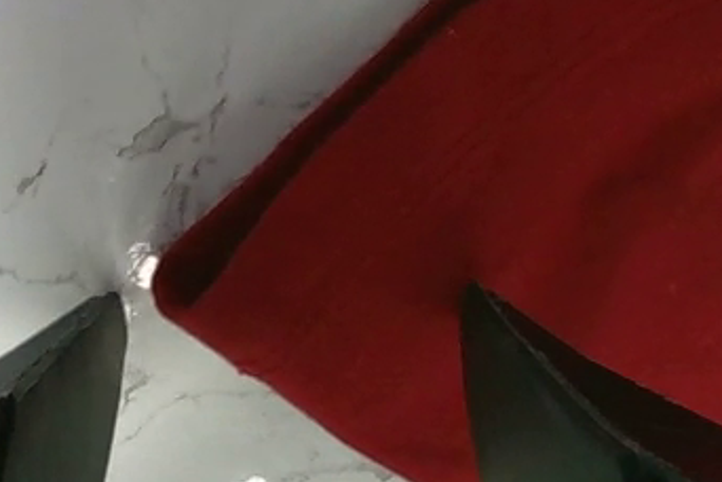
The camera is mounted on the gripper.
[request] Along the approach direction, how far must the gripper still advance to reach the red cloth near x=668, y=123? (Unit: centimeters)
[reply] approximately 2.2 cm
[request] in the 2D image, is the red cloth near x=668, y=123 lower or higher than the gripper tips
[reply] higher
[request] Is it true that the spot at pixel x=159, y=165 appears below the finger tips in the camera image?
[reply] no
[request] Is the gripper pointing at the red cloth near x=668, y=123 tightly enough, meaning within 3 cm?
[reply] no
